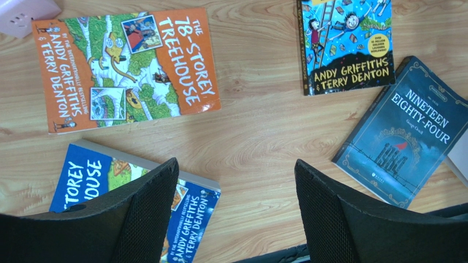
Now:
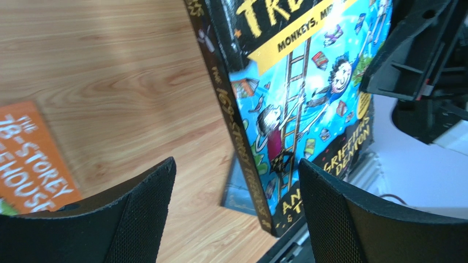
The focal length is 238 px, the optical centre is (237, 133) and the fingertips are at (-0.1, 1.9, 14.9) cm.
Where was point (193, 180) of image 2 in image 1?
[313, 126]
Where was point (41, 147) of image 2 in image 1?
[201, 50]
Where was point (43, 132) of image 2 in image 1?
[206, 38]
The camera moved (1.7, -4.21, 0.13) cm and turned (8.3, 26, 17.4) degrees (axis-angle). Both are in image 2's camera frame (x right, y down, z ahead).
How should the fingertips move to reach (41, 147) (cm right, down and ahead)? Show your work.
In image 1: (201, 50)
Lens distortion: small
Corrected for the turn = (201, 50) rotated by (-8.3, -26, -17.4) degrees = (54, 109)
Shift in y = 109 − 147 = -38 px
Pixels from centre = 109 − 133 = -24 px
Depth = (focal length × move down − pixels from centre × move ahead) / shift = (238 × (-4.21) − (-24) × 0.13) / (-38) = (-1001.98 − (-3.12)) / (-38) = -998.86 / (-38) = 26.3 cm
Right of the camera ≈ -22.0 cm
Down from the camera ≈ 1.5 cm
Offset = (right, down, depth) − fingertips = (-22.0, 1.5, 26.3) − (-0.1, 1.9, 14.9) = (-21.9, -0.4, 11.4) cm
If I closed now, would that point be between the fingertips? no
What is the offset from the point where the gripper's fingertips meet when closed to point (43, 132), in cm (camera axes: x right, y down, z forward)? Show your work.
In image 1: (206, 38)
Lens distortion: small
Corrected for the turn = (206, 38) rotated by (-8.3, -26, -17.4) degrees = (58, 94)
Shift in y = 94 − 132 = -38 px
Pixels from centre = 94 − 133 = -39 px
Depth = (focal length × move down − pixels from centre × move ahead) / shift = (238 × (-4.21) − (-39) × 0.13) / (-38) = (-1001.98 − (-5.07)) / (-38) = -996.91 / (-38) = 26.2 cm
Right of the camera ≈ -21.6 cm
Down from the camera ≈ -0.1 cm
Offset = (right, down, depth) − fingertips = (-21.6, -0.1, 26.2) − (-0.1, 1.9, 14.9) = (-21.5, -2.0, 11.3) cm
If I closed now, would that point be between the fingertips? no
